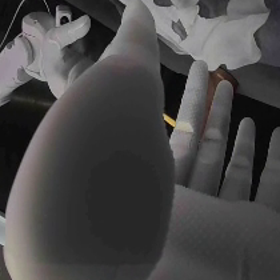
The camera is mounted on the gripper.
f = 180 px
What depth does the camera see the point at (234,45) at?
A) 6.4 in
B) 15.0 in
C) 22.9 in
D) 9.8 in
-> A)
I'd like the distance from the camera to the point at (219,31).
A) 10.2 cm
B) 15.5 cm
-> B)
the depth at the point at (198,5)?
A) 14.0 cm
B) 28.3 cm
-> A)
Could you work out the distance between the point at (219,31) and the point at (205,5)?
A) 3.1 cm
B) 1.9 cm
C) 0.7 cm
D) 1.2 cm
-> A)
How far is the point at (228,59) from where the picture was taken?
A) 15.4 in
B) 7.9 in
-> B)
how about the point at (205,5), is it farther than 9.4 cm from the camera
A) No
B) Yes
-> B)
